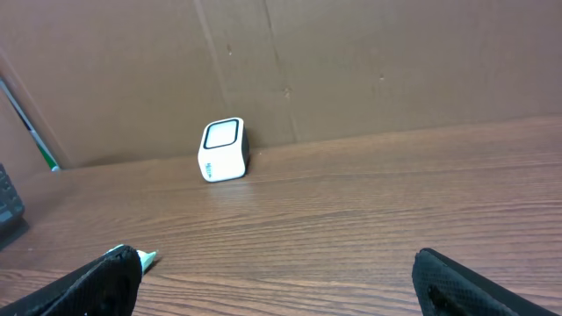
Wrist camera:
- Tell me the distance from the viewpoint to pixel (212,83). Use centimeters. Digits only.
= 64.6
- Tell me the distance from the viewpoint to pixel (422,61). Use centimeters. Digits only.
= 52.3
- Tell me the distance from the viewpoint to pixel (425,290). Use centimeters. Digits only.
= 8.7
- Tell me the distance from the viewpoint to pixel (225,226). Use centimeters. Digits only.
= 43.6
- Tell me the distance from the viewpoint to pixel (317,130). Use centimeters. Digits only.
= 63.5
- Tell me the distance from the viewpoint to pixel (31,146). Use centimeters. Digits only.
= 90.2
